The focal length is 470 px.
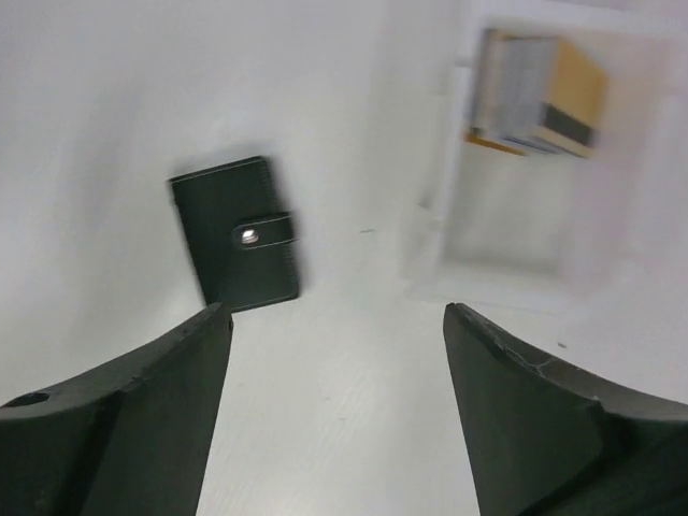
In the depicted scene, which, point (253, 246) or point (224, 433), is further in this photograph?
point (224, 433)

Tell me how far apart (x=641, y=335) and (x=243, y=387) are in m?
0.30

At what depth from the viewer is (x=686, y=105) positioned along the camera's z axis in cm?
31.1

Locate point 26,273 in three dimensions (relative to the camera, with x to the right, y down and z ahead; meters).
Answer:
(-0.250, 0.012, 0.361)

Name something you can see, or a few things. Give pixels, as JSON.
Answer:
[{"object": "clear tray", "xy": [521, 172]}]

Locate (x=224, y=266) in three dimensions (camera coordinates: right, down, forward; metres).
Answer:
(-0.086, 0.006, 0.331)

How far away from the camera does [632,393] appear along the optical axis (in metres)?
0.08

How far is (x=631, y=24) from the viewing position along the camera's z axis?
0.24 m

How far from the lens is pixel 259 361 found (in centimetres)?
36.4

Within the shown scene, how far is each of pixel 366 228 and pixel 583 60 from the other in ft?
0.55

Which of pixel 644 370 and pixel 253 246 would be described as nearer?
pixel 253 246

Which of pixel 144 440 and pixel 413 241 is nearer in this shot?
pixel 144 440

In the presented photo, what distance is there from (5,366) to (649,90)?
0.50 meters

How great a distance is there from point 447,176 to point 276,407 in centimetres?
23.0

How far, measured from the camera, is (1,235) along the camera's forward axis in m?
0.35

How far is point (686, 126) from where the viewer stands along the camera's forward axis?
0.31 meters

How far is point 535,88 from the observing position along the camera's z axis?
0.810 feet

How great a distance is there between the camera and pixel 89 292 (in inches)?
14.23
